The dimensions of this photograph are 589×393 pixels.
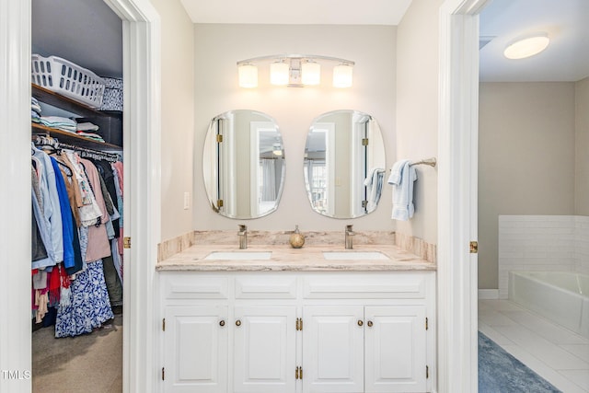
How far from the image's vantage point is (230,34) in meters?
2.56

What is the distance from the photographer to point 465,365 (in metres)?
1.72

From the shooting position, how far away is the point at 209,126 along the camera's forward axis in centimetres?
257

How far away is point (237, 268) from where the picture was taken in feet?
6.19

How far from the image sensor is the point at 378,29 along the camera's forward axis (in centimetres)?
258

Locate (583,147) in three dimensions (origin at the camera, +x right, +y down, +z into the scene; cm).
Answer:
(294, -50, 358)

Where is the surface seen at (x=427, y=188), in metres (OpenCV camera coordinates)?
(0.77, -0.05, 2.04)

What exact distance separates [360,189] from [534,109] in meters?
2.43

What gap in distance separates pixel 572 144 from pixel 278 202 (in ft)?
10.7

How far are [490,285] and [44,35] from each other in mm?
4558

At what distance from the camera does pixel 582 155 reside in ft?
11.8

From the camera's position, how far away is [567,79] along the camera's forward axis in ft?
11.8

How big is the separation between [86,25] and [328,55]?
63.8 inches

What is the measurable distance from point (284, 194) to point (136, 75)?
4.13 feet

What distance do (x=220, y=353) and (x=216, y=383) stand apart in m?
0.16

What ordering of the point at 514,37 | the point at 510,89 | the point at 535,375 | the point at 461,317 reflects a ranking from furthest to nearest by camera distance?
the point at 510,89 > the point at 514,37 > the point at 535,375 > the point at 461,317

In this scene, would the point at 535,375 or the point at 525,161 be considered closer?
the point at 535,375

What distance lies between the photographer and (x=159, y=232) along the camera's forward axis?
1935 mm

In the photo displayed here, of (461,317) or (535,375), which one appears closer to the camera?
(461,317)

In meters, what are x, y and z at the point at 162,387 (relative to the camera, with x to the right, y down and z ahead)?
(-0.71, 1.02, 1.89)

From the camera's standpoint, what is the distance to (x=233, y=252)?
7.78 feet

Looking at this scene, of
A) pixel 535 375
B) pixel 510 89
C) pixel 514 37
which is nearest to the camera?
pixel 535 375

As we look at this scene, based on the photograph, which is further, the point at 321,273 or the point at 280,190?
the point at 280,190
